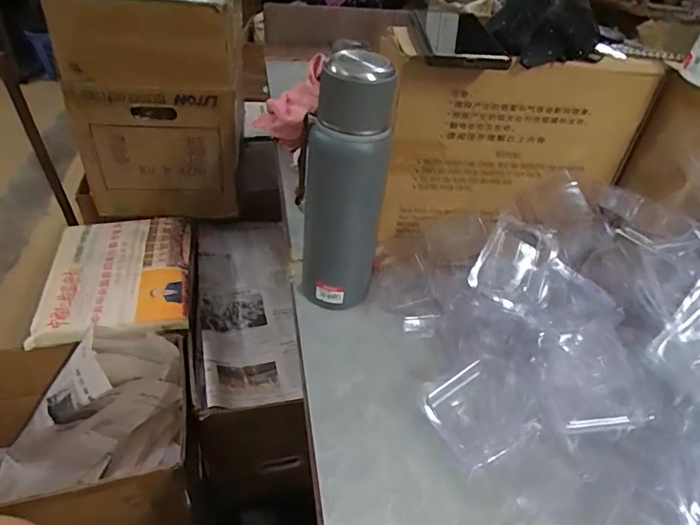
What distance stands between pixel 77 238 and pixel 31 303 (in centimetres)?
88.5

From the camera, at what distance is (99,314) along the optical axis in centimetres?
88.3

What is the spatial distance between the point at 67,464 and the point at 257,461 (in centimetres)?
44.7

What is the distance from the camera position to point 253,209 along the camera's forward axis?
1.23 meters

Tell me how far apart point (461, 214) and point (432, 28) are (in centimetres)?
25.0

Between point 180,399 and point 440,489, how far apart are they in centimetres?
69.8

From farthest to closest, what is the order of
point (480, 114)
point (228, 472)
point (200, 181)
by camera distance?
point (200, 181) > point (228, 472) > point (480, 114)

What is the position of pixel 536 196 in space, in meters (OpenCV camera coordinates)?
(0.233, -0.082, 0.588)

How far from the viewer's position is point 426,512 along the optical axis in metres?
0.39

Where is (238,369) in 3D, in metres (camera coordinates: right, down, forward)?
(-0.219, 0.210, 0.919)

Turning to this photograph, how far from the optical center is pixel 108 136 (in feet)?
3.41

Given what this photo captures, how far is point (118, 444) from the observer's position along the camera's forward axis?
107.4cm

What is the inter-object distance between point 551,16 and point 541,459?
0.41 meters

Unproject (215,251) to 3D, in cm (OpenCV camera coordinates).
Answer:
(-34.3, -2.8, 119.9)

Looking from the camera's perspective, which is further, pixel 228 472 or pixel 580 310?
pixel 228 472

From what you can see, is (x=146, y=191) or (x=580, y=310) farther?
(x=146, y=191)

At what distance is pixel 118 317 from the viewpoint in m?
0.89

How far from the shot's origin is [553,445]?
44.3cm

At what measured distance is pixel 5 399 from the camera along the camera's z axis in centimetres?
95.7

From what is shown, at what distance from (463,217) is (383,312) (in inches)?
6.48

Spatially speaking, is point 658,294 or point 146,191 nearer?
point 658,294

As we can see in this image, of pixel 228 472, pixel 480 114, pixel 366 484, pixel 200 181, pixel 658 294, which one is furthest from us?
pixel 200 181

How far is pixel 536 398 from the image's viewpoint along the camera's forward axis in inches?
18.48
